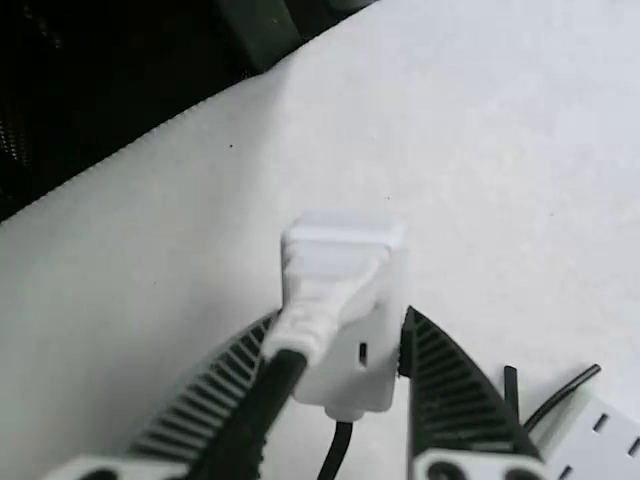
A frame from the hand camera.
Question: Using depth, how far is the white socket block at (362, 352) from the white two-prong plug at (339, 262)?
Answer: 1.0 inches

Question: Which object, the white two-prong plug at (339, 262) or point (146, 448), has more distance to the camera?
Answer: The white two-prong plug at (339, 262)

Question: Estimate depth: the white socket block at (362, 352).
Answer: 4.6 inches

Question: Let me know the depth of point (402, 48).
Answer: 10.2 inches

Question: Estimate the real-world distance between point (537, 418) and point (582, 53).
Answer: 7.2 inches

